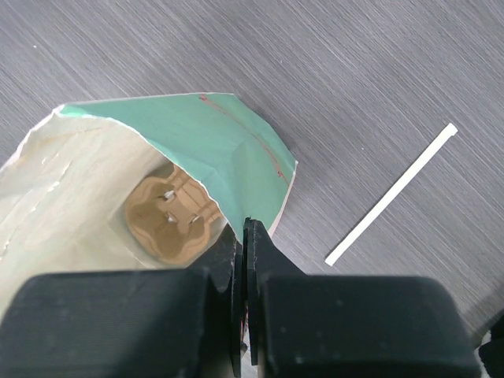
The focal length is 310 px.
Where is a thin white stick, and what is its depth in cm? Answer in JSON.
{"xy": [449, 131], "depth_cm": 39.2}
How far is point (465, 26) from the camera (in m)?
0.378
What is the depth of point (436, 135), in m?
0.394
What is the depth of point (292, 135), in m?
0.404
